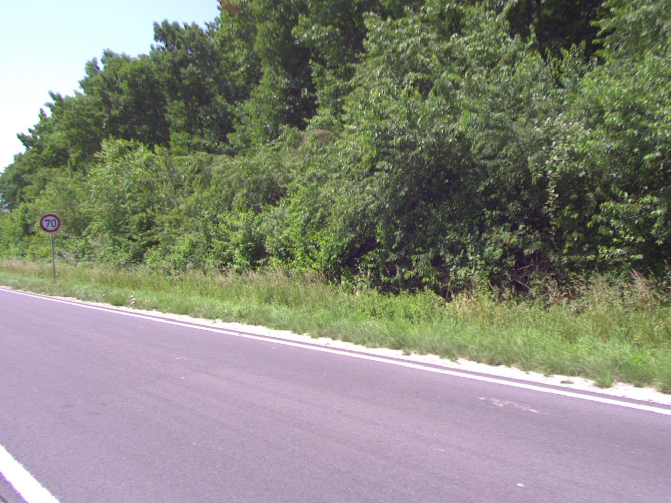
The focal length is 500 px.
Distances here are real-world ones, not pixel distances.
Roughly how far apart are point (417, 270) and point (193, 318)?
19.7 ft

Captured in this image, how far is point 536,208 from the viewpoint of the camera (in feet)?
37.0

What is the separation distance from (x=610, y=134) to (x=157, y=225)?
1982 centimetres

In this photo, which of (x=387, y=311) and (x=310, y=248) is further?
(x=310, y=248)

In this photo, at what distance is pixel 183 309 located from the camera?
1198 centimetres

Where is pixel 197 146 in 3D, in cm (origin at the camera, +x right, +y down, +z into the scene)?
(-1063, -791, 3974)

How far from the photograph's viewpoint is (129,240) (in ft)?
90.2

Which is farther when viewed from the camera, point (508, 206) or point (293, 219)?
point (293, 219)

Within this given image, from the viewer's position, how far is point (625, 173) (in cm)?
899

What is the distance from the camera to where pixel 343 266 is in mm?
14440

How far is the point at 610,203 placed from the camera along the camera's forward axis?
9.83 meters

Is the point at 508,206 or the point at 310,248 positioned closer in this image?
the point at 508,206

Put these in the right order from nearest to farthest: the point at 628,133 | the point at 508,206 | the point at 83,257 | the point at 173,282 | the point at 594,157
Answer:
the point at 628,133, the point at 594,157, the point at 508,206, the point at 173,282, the point at 83,257

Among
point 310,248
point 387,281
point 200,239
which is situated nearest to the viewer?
point 387,281

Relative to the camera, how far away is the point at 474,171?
1216cm

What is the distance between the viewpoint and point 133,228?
25.0m

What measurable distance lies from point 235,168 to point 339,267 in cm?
778

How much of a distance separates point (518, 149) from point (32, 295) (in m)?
16.9

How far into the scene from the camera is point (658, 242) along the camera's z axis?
9.04m

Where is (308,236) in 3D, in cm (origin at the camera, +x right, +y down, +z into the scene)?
(-84, -45, 1577)

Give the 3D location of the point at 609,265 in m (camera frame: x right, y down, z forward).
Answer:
(5.63, 0.29, 10.06)

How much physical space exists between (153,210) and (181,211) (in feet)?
8.67

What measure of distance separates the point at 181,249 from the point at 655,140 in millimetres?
16778
